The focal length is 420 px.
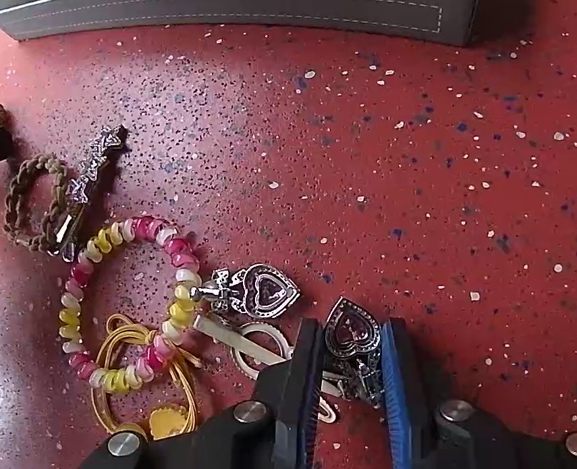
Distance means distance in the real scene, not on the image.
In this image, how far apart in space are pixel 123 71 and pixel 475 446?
206mm

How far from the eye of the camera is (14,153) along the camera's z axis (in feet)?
0.646

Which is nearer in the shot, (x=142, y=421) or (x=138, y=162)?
(x=142, y=421)

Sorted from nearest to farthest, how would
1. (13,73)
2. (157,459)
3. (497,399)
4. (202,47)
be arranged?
(157,459)
(497,399)
(202,47)
(13,73)

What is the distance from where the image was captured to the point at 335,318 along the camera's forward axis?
0.130m

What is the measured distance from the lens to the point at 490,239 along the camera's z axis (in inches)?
4.96

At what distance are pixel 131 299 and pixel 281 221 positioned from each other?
0.223 ft

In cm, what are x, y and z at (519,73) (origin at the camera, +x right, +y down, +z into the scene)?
(8.8, -6.3, 13.4)

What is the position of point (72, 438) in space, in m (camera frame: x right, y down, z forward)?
(-0.100, 0.090, 0.152)

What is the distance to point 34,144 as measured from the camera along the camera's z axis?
193 mm

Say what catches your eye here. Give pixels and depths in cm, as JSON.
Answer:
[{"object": "heart pendant", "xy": [354, 332], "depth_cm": 12.8}]

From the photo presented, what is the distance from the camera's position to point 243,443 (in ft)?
0.236

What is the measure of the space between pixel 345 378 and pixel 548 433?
0.240ft

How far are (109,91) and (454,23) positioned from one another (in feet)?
0.521

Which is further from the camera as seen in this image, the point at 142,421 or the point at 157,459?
the point at 142,421

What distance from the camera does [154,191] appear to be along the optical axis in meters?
0.163

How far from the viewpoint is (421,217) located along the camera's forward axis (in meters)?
0.134

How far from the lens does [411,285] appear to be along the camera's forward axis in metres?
0.130
